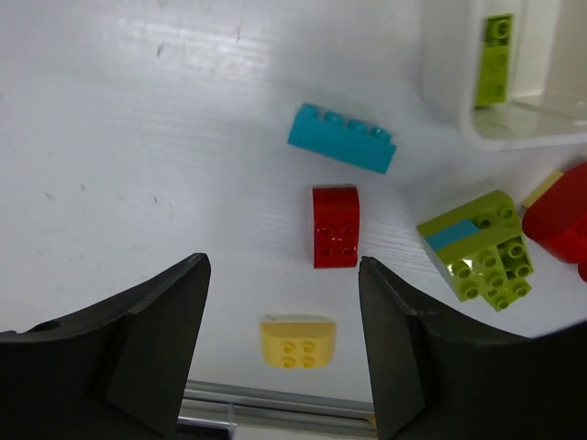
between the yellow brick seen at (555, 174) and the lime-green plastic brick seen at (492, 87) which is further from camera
the yellow brick

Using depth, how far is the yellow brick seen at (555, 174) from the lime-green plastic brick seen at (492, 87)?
9.2 cm

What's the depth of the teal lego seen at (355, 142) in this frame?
21.2 cm

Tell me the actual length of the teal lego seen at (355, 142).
6.2 cm

